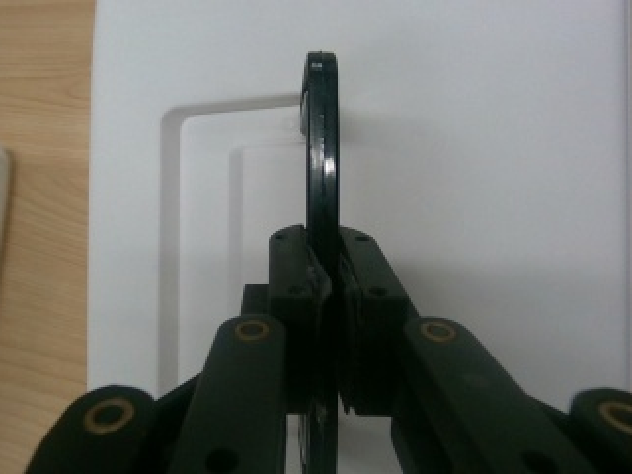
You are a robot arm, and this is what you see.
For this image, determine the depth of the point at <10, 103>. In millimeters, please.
243 millimeters.
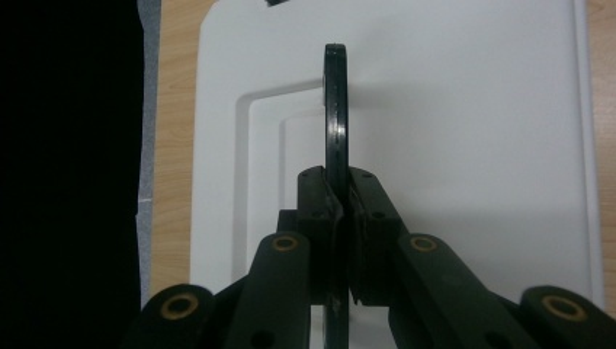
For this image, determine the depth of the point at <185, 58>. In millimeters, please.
419 millimeters.
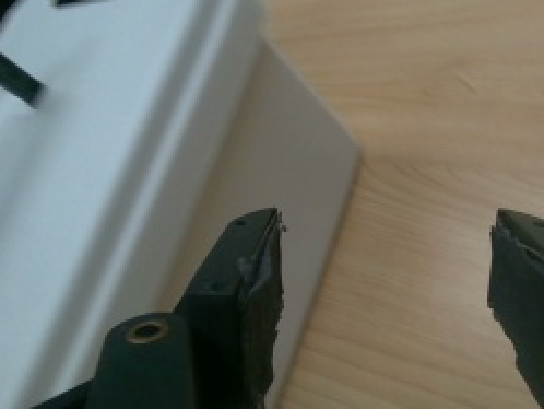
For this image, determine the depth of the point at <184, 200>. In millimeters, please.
177 millimeters.
